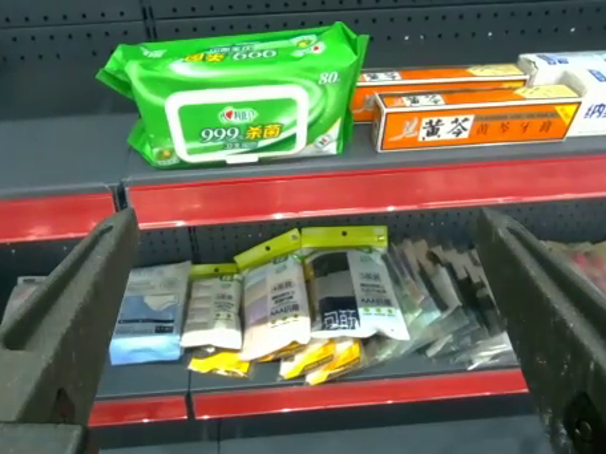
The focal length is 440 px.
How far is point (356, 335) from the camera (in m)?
0.657
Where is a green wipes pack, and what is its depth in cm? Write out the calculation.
Position in the image: (231, 108)
Edges: (231, 36), (243, 163)
Size in the image = √((243 - 231)² + (163 - 36)²) = 128 px
True size ≈ 10.7 cm
Depth = focal length · true size / size in the image = 440 · 10.7 / 128 = 36.8 cm
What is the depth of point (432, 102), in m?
0.398
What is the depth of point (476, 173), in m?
0.413
